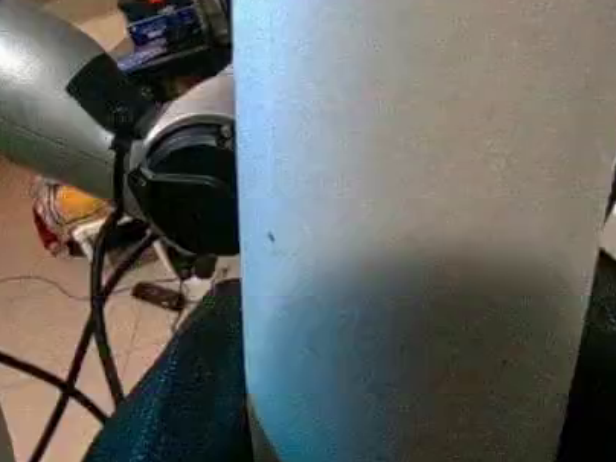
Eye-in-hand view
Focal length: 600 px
Q1. Judge whether the leg near (430, 188) lies more than 10 cm away from the camera.
[a] Yes
[b] No
A1. b

Q2. Say the depth of the spot at pixel (558, 461).
[a] 7.3 cm
[b] 35.0 cm
[c] 12.3 cm
[d] 20.7 cm
A2. a

Q3. how far away is the spot at pixel (346, 340) from the camera in this shot
[a] 3.1 cm
[b] 11.5 cm
[c] 22.2 cm
[d] 6.0 cm
A3. d

Q4. What's the camera depth reading for the spot at pixel (345, 54)?
[a] 19.3 cm
[b] 10.1 cm
[c] 5.2 cm
[d] 2.7 cm
A4. c

Q5. Can you tell how far the spot at pixel (363, 426) is from the camera?
[a] 6.2 cm
[b] 3.6 cm
A5. a

Q6. Say the depth of the spot at pixel (227, 461).
[a] 13.9 cm
[b] 6.5 cm
[c] 9.5 cm
[d] 20.3 cm
A6. b

Q7. So how far is the spot at pixel (281, 141) from the leg near (430, 188)? [cm]
A7. 1.5 cm

